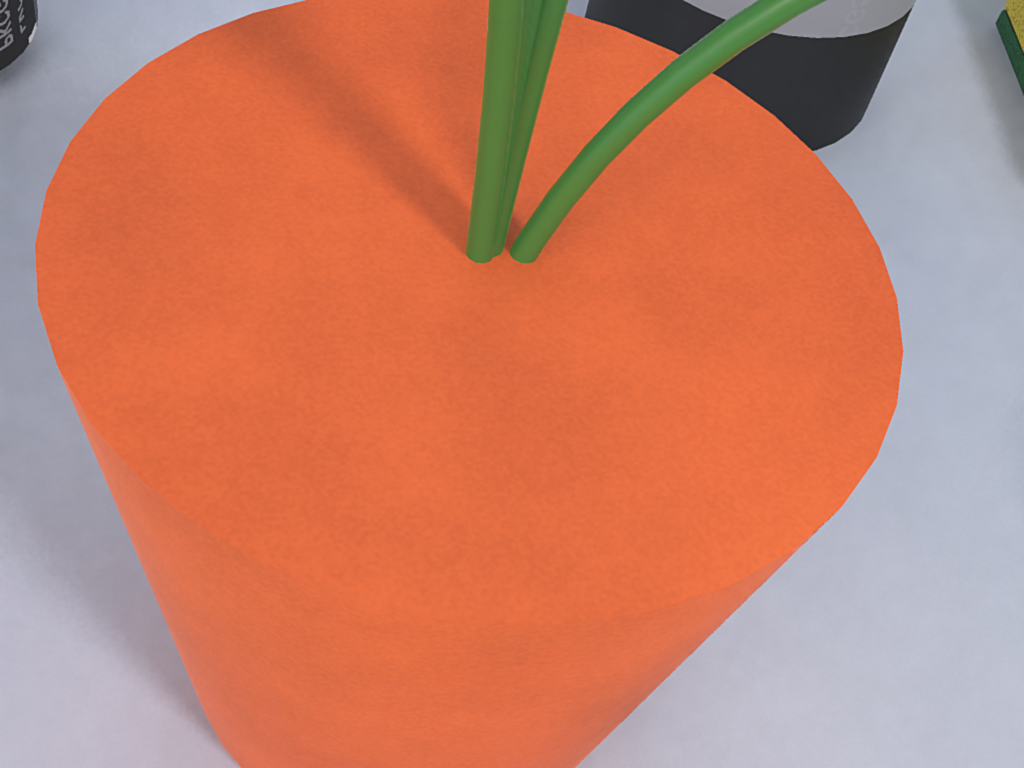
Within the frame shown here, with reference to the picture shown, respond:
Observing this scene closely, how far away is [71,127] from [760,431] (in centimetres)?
23.2

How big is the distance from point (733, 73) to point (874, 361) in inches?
7.58

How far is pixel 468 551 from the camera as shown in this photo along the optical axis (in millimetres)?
157

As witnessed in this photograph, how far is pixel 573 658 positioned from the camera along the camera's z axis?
0.17 meters

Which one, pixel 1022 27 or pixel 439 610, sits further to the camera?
pixel 1022 27

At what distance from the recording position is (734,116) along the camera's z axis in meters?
0.22

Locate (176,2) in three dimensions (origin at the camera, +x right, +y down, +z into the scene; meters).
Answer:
(-0.094, -0.107, 0.384)

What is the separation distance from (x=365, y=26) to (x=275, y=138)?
3.1cm

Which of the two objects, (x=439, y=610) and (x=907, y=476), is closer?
(x=439, y=610)

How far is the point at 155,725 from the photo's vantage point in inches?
9.79

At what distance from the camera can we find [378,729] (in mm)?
188

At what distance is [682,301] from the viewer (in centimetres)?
18.8

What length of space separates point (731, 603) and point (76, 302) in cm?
9.0

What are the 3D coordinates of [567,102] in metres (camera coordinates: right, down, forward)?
(0.009, -0.043, 0.212)

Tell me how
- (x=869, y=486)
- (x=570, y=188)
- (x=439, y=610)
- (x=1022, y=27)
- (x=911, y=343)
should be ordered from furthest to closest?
1. (x=1022, y=27)
2. (x=911, y=343)
3. (x=869, y=486)
4. (x=570, y=188)
5. (x=439, y=610)

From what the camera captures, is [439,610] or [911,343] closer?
[439,610]

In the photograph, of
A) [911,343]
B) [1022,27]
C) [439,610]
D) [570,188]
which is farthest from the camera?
[1022,27]

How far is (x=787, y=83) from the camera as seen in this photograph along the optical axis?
0.36 m

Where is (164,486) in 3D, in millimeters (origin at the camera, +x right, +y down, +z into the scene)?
(-39, 12, 156)

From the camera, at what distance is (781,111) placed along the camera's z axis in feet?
1.22

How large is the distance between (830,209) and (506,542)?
0.266ft

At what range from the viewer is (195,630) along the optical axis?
0.19 metres
